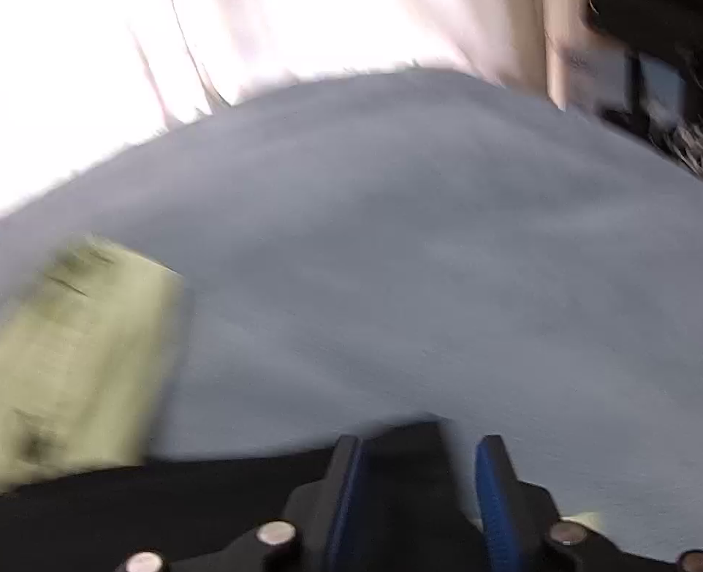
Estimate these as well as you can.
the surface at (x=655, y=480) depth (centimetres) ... 14.0
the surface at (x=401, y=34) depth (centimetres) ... 95.0
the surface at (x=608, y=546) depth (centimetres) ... 6.1
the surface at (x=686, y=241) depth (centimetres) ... 25.9
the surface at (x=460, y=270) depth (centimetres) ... 28.3
